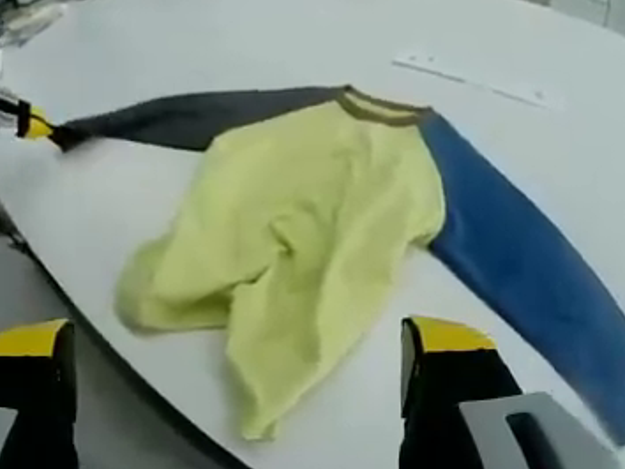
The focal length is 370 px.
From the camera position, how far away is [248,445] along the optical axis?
9.56 inches

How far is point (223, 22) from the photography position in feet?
2.428

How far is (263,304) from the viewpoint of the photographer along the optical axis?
0.999 feet

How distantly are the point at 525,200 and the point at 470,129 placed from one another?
13.1 centimetres

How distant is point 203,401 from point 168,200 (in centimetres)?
23.3

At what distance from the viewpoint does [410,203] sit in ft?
1.222

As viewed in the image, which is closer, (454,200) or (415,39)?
(454,200)

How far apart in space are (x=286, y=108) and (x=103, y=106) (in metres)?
0.329

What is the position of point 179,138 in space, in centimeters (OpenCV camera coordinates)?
(-17.7, -12.7, 46.5)

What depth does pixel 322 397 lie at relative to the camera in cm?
26.8

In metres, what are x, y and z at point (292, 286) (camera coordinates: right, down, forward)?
(-0.017, 0.045, 0.322)

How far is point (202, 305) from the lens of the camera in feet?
1.003

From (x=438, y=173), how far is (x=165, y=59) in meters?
0.567

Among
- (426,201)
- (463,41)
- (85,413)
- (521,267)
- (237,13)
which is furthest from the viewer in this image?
(237,13)

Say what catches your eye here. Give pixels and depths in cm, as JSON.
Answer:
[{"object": "blue sleeve", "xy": [535, 268], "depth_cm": 31.7}, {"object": "white table", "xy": [209, 39], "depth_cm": 67.6}]

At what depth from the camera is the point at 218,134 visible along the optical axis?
1.522ft

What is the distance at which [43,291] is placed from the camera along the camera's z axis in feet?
1.063

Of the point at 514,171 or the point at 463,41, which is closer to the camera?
the point at 514,171
